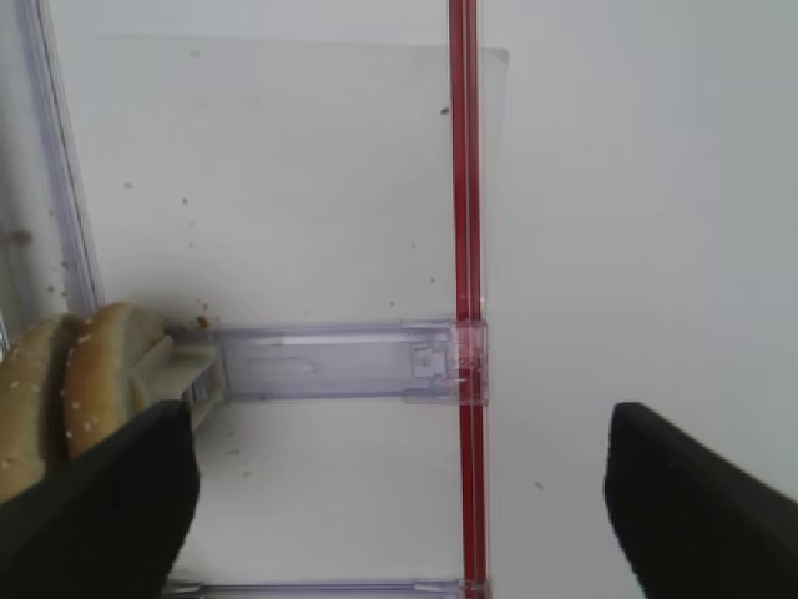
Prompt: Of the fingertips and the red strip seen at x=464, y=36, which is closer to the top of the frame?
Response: the red strip seen at x=464, y=36

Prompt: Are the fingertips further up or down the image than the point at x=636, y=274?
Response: down

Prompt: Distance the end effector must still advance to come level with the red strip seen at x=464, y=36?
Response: ~146 millimeters

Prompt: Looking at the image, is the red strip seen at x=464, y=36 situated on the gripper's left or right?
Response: right

